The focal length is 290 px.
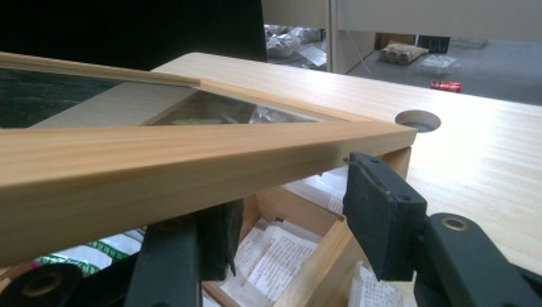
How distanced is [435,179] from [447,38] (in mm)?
1946

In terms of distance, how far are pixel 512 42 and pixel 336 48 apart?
116.3cm

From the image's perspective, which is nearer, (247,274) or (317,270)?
(317,270)

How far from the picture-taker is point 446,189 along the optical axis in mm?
259

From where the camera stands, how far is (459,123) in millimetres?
330

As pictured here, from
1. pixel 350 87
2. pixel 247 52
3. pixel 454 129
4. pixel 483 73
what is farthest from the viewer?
pixel 483 73

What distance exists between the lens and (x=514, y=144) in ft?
0.95

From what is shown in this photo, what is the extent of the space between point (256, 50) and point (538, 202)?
4.522ft

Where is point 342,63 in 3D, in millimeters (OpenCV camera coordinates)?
(429, -541, 1732)

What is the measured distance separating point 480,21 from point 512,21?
4.12 inches

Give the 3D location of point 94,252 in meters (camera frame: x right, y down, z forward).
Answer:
(-0.103, 0.058, 0.164)

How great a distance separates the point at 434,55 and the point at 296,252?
198.1cm

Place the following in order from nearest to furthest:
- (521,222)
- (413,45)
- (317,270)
1. (317,270)
2. (521,222)
3. (413,45)

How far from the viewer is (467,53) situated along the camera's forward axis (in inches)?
70.63

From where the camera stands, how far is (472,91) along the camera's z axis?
1.46 meters

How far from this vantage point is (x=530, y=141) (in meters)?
0.29

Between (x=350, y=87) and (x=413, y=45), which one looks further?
(x=413, y=45)

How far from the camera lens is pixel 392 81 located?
1.66 m

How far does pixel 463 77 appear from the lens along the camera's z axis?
1.58 meters

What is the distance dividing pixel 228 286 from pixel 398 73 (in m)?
1.82

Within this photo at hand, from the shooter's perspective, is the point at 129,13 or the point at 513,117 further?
the point at 129,13

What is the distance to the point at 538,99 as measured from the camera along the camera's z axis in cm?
133.0

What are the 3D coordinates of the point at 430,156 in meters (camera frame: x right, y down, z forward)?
(0.164, 0.003, 0.294)
